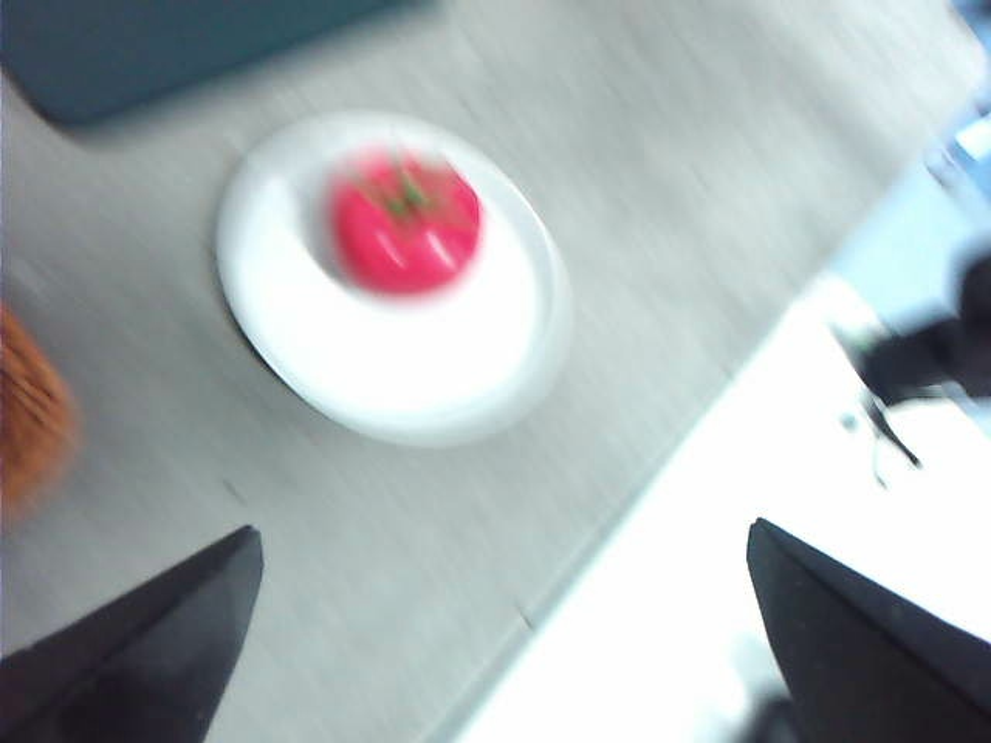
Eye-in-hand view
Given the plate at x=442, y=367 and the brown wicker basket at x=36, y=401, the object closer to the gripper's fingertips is the brown wicker basket.
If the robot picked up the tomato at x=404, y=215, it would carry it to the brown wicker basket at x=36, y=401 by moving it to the left in the frame.
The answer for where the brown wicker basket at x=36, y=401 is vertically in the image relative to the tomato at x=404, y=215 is down.
